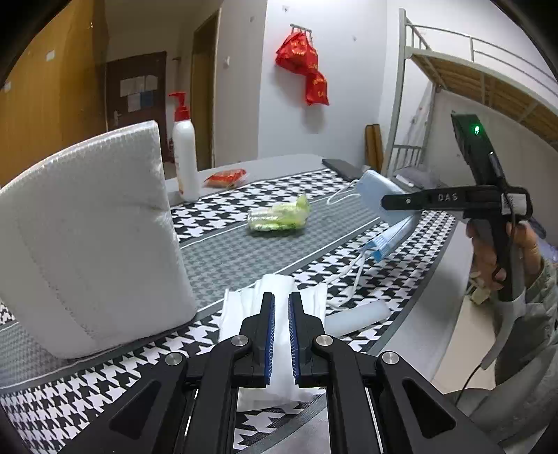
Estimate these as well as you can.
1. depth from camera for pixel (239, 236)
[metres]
Around 0.287 metres.
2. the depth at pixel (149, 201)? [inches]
Around 4.1 inches.
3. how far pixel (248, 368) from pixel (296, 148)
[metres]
Around 1.709 metres.
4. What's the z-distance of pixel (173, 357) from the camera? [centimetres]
Around 6.5 centimetres.
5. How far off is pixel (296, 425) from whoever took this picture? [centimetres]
Around 11.0 centimetres.
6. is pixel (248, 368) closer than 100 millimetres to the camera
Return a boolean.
True
